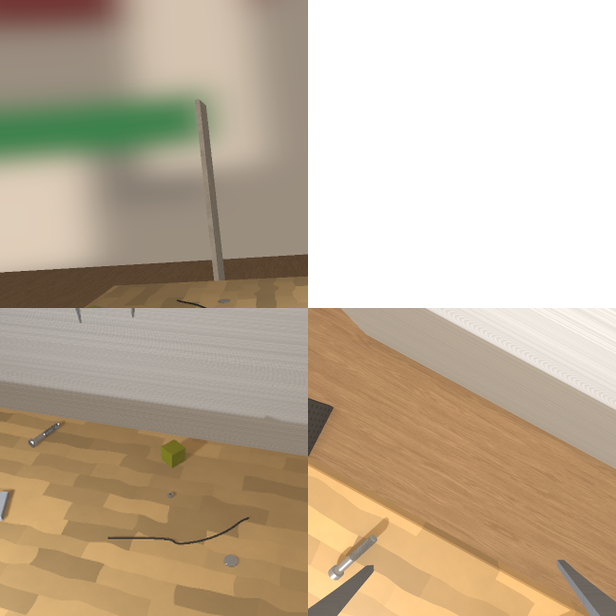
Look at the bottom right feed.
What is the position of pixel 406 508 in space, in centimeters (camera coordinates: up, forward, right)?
(-19.1, 105.9, -22.8)

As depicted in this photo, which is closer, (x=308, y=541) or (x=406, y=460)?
(x=308, y=541)

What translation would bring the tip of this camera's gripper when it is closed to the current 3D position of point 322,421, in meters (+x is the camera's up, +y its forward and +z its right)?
(0.222, 0.909, -0.562)

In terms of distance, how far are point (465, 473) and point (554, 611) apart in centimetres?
71.7

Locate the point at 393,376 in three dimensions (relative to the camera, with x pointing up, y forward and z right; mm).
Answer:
(347, 1048, -277)

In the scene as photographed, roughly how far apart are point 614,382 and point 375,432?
893 millimetres

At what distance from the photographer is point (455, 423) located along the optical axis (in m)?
1.033

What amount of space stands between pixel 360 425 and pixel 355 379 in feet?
0.623

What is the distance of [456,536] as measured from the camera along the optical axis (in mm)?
1045

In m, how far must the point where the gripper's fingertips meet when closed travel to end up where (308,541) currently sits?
0.322

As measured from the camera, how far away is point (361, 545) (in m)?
0.352

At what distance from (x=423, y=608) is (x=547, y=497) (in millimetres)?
766

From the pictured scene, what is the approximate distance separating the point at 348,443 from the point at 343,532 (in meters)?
0.786

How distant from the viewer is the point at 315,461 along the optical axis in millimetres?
393

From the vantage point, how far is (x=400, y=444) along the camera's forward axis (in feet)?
3.456

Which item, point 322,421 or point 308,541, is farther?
point 322,421

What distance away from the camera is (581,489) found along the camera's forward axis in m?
0.999

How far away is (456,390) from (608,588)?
1.014 meters

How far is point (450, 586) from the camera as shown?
357 mm

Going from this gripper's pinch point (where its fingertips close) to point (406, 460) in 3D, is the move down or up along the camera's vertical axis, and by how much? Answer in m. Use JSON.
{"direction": "up", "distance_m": 0.065}

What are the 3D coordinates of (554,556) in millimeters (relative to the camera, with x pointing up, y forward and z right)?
(-385, 1015, 378)

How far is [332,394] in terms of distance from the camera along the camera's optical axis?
1.071 meters

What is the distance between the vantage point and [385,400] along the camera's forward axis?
105.4 cm
